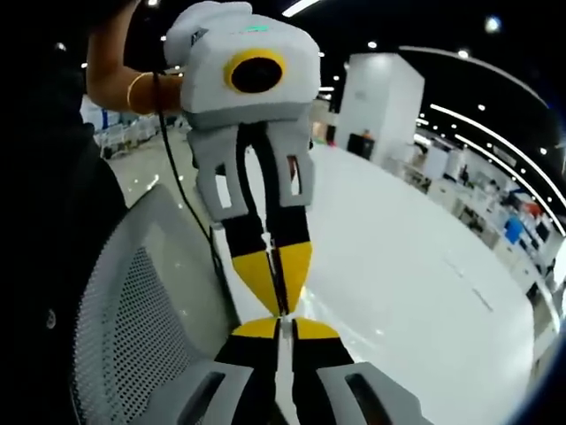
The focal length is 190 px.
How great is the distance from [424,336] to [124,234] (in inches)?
17.56

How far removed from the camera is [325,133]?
3.22 metres

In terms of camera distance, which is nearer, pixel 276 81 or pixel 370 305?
pixel 276 81

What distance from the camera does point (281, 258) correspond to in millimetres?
112

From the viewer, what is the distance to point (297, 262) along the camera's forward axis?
0.373ft

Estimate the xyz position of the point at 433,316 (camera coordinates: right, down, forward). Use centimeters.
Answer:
(29.5, 17.4, 25.0)

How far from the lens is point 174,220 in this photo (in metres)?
0.24

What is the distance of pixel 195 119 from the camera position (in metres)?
0.08

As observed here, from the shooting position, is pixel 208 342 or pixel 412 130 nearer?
pixel 208 342

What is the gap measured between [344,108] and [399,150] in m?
1.14

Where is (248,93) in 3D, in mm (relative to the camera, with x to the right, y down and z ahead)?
(-18, -67, 75)

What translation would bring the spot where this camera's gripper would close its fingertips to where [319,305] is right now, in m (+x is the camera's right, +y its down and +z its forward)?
(0.043, 0.063, 0.137)

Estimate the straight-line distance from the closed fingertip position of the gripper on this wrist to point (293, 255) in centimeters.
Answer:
4.2

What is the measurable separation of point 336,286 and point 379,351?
135 millimetres

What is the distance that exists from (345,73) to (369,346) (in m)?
3.64

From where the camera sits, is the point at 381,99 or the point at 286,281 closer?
the point at 286,281

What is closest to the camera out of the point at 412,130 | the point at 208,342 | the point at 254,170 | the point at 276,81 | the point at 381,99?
the point at 276,81

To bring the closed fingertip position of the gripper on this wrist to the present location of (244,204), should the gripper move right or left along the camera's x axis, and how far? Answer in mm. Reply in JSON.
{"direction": "left", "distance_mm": 34}

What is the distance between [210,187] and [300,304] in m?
0.22

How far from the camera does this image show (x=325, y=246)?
1.261ft

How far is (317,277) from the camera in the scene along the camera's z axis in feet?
1.02

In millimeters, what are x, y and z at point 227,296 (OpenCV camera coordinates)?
(-84, 101, 258)

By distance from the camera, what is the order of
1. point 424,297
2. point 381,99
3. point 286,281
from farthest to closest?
1. point 381,99
2. point 424,297
3. point 286,281

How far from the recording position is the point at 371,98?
2.02 m

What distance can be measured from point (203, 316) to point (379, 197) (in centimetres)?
72.0

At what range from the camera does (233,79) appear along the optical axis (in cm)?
6.3

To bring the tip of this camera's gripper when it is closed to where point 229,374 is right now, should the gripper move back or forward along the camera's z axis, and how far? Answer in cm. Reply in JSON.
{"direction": "back", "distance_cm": 7.9}
